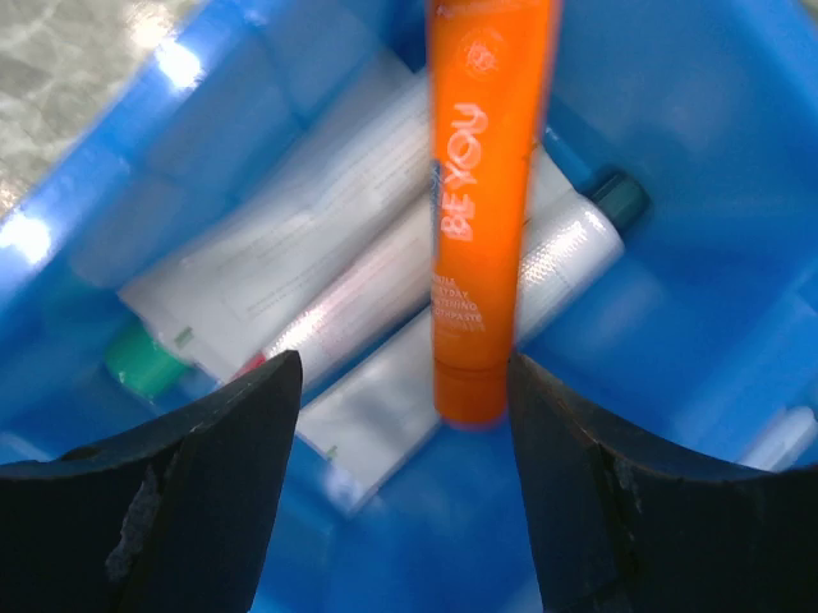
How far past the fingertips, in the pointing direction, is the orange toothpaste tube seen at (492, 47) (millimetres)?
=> ~69 millimetres
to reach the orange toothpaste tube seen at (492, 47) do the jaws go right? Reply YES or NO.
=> YES
